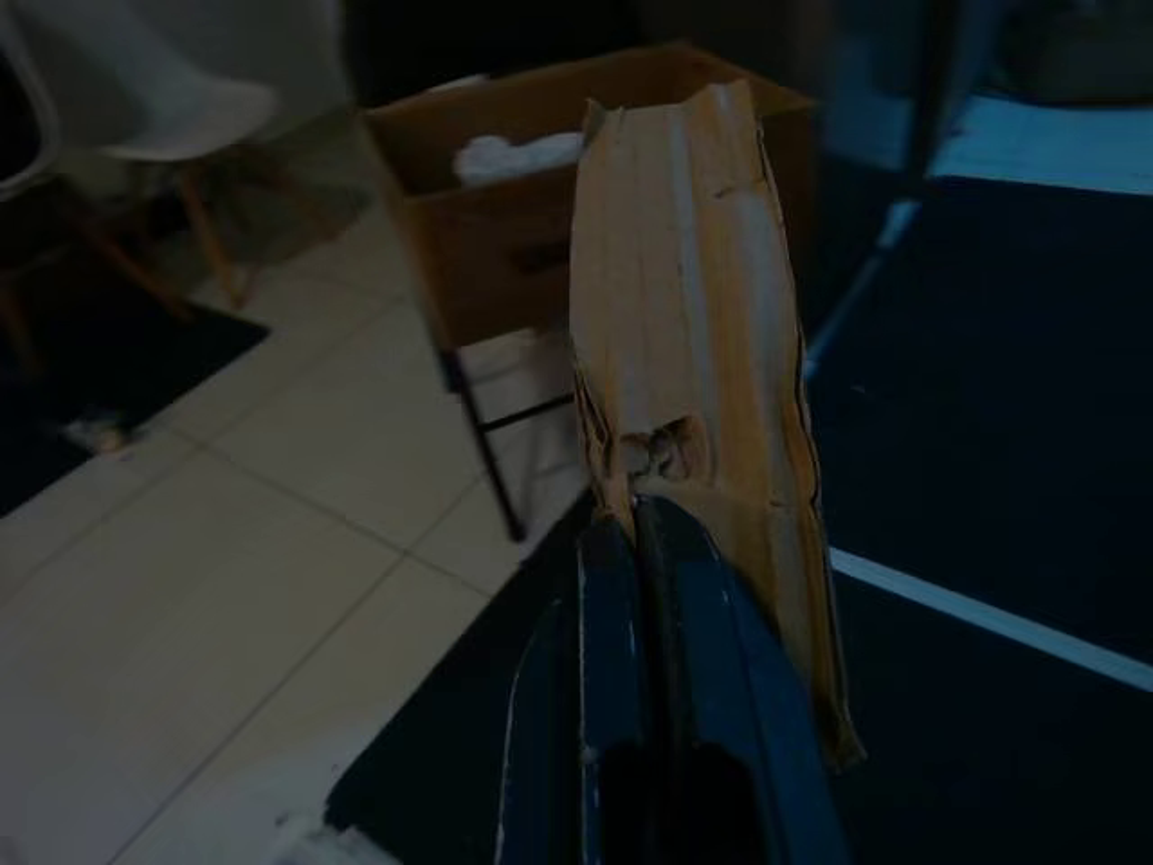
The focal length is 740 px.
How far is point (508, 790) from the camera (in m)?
0.066
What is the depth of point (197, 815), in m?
0.850
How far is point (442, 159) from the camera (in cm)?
92.9
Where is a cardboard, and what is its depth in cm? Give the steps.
Location: (681, 305)
Endpoints: (586, 452), (808, 421)
Apparent size = √((808 − 586)² + (452 − 421)²) = 224 px
True size ≈ 3.7 cm
Depth = focal length × true size ÷ apparent size = 740 × 3.7 ÷ 224 = 12.2 cm
